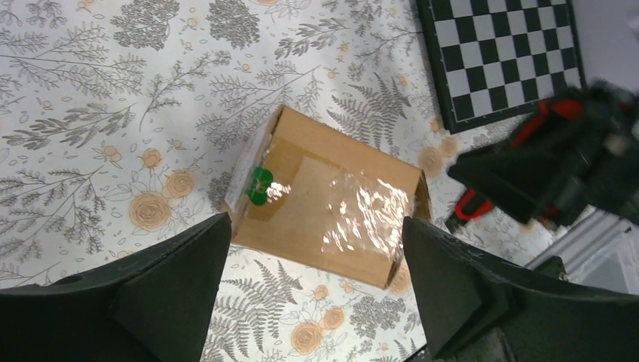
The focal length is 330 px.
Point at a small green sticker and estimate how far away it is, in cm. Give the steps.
Pixel: (262, 175)
Edges: (253, 203), (265, 170)
Size in pixels = sqrt((265 - 253)^2 + (203 - 170)^2) = 35 px
Real size ≈ 2.2 cm
Distance from the camera = focal length * real size / size in pixels = 330 * 2.2 / 35 = 20.7 cm
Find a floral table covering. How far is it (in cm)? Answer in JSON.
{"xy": [145, 82], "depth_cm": 33.8}
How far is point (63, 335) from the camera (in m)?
0.053
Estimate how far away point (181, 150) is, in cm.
35.0
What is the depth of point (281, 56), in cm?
39.0
